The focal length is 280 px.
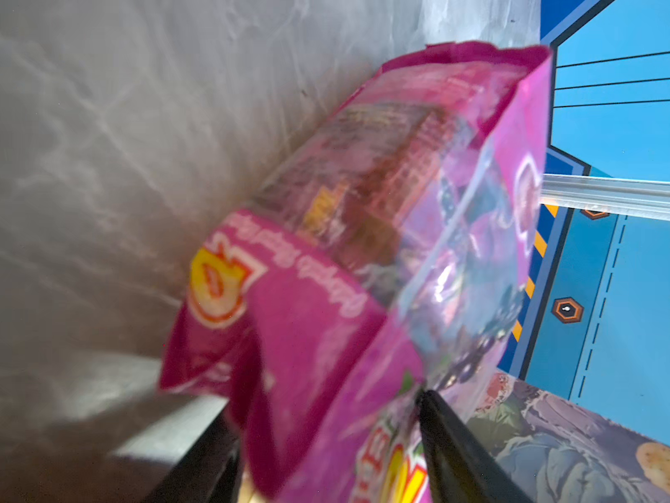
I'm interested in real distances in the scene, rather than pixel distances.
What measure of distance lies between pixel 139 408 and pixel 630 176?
0.731 metres

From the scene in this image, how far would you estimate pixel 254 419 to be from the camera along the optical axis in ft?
0.166

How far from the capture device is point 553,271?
21.45 inches

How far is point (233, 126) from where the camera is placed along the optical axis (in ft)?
0.277

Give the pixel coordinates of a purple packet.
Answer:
(379,239)

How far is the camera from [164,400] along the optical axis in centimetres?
8.9

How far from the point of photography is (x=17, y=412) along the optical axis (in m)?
0.064

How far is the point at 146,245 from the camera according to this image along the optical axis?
0.075 metres

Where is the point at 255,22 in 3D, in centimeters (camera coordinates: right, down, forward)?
(-2.3, -6.3, 8.2)

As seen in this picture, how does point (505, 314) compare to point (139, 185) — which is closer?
point (139, 185)

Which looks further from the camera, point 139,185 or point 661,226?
point 661,226

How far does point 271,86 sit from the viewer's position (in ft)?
0.298

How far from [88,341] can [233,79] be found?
0.075 metres

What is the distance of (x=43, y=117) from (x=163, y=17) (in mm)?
34

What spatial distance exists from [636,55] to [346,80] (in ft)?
1.442

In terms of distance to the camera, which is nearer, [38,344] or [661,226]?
[38,344]

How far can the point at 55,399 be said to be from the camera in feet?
0.224

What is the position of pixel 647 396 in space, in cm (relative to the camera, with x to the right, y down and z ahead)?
(48.2, 20.8, 43.4)
